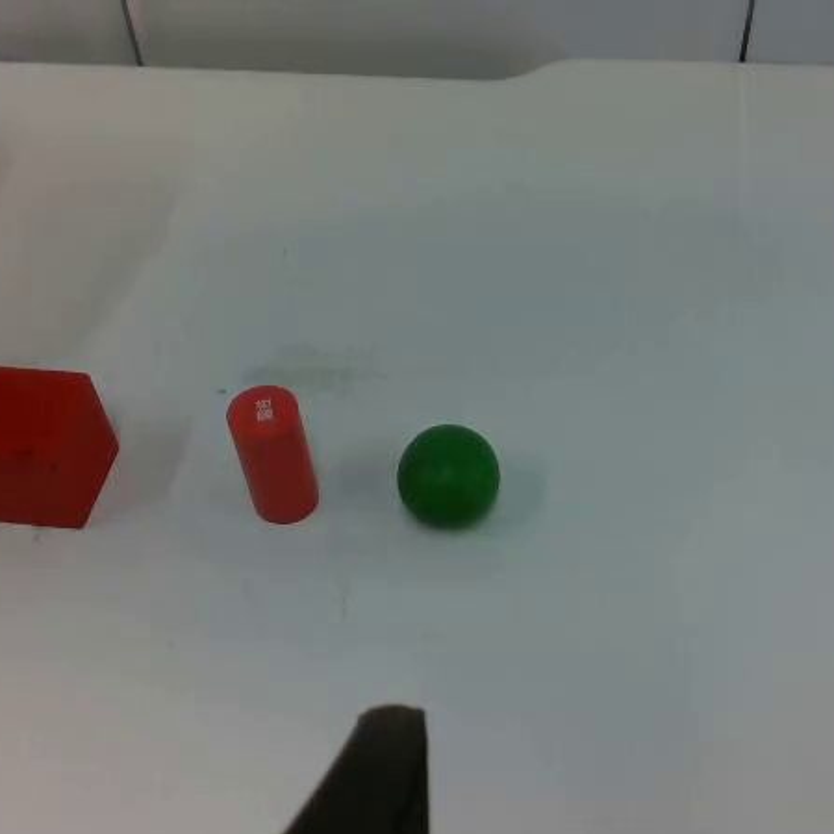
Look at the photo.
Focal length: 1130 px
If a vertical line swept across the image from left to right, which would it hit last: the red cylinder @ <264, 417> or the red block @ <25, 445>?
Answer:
the red cylinder
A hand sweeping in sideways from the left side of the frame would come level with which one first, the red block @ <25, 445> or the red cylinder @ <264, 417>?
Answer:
the red block
